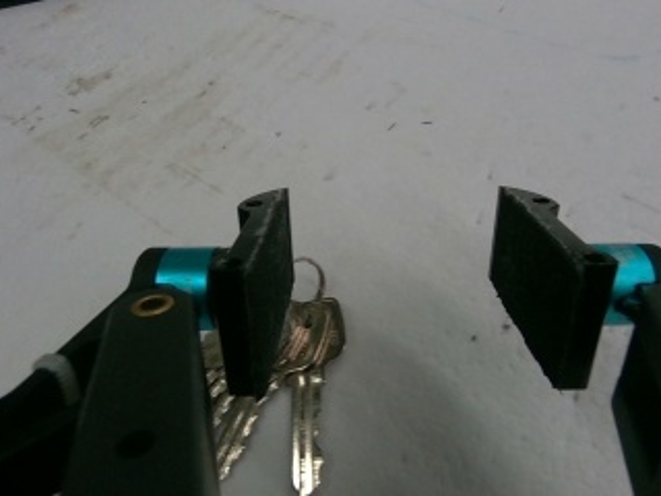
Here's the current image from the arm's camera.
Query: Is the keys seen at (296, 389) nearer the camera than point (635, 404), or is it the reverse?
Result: point (635, 404)
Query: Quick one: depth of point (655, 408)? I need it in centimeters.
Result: around 6.1 cm
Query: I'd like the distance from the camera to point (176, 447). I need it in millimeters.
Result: around 50 mm
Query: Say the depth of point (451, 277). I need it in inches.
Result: around 5.2 in
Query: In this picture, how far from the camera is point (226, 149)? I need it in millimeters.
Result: around 177 mm
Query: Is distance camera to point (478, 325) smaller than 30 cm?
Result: yes
